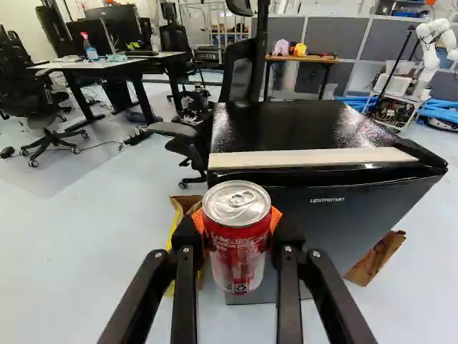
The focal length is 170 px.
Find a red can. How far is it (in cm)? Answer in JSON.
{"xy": [236, 206], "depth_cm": 13.2}
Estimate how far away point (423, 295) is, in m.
0.837
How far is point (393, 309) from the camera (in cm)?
80.0
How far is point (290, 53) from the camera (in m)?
2.562
